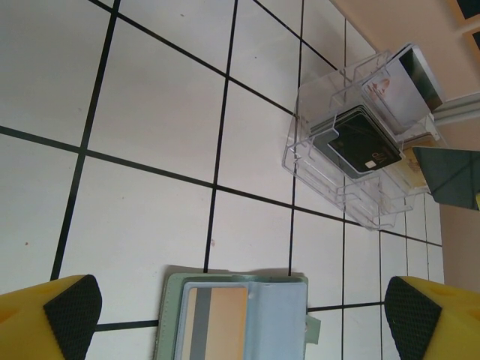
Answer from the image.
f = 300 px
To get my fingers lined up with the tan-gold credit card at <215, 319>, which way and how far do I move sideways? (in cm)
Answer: Left by 1.8 centimetres.
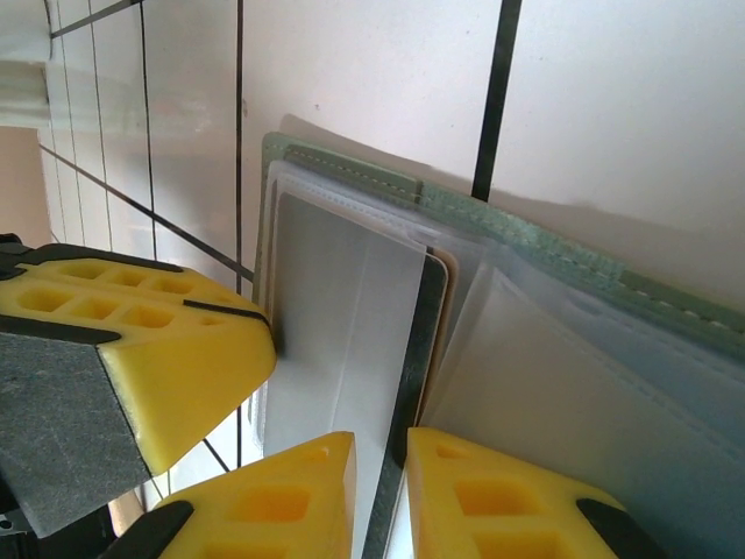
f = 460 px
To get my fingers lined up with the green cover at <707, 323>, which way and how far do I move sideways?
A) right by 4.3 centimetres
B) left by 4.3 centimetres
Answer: A) right by 4.3 centimetres
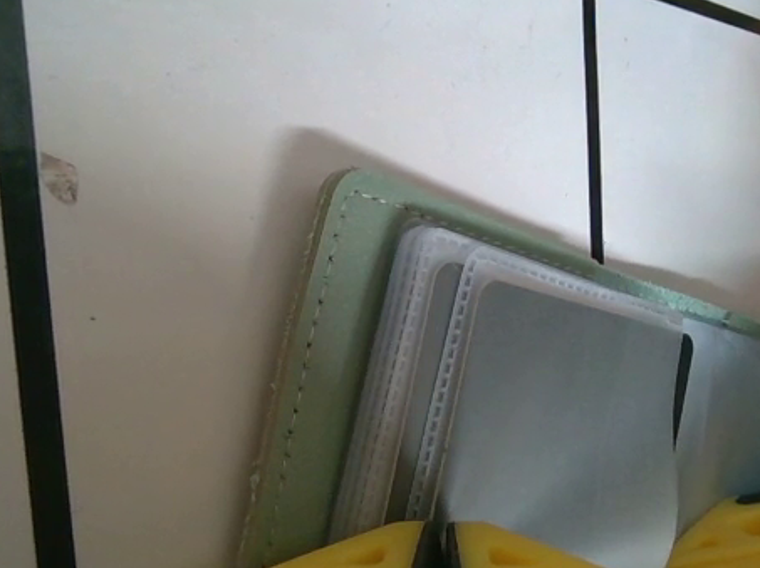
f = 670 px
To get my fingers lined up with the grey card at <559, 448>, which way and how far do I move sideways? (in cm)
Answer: Right by 2.0 centimetres.
